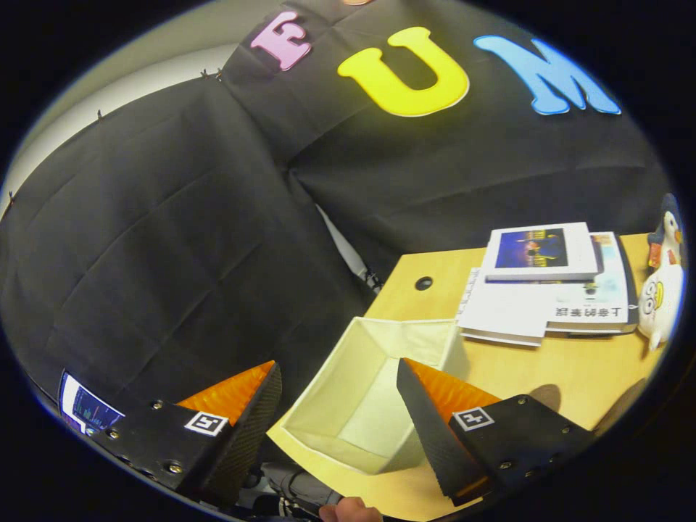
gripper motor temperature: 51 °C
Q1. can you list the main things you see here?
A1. desk, open bin, books, bird figures, black curtain, big letters, gripper jaws, part of a hand

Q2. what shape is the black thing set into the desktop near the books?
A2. it's round, like a small disc.

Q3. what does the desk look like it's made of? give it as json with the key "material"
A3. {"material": "wood"}

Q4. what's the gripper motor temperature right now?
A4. the gripper motor is at 51 °C.

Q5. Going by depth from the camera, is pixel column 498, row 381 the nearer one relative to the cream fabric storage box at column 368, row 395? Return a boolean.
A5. true

